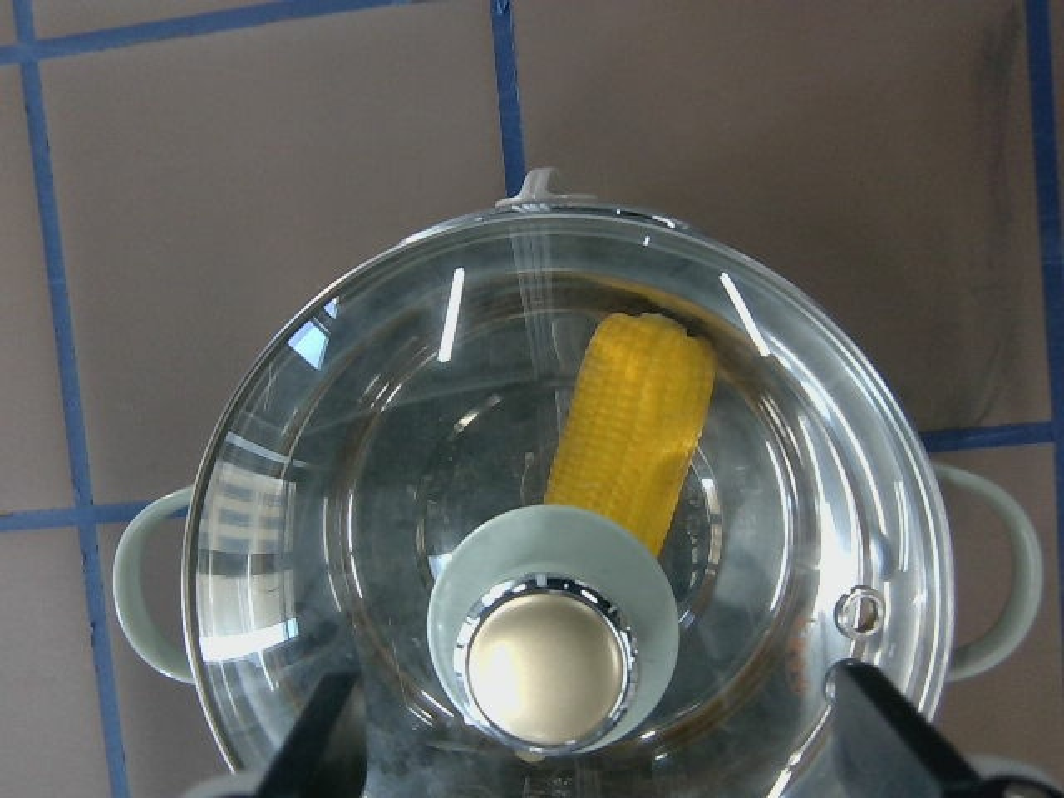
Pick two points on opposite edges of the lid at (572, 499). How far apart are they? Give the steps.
True span ≈ 23.2 cm
Opposite edges: (195, 499), (938, 499)
Span in pixels = 938 - 195 = 743 px
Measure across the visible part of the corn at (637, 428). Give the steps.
True span ≈ 4.8 cm
Opposite edges: (572, 406), (694, 447)
Span in pixels = √((694 - 572)² + (447 - 406)²) = 129 px
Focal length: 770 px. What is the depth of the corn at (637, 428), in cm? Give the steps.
Distance = focal length × true span / span in pixels = 770 × 4.8 / 129 = 28.7 cm
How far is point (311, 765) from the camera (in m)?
0.113
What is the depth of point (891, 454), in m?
0.233
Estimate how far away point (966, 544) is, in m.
0.361
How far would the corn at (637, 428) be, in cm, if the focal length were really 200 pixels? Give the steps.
Distance = focal length × true span / span in pixels = 200 × 4.8 / 129 = 7.4 cm
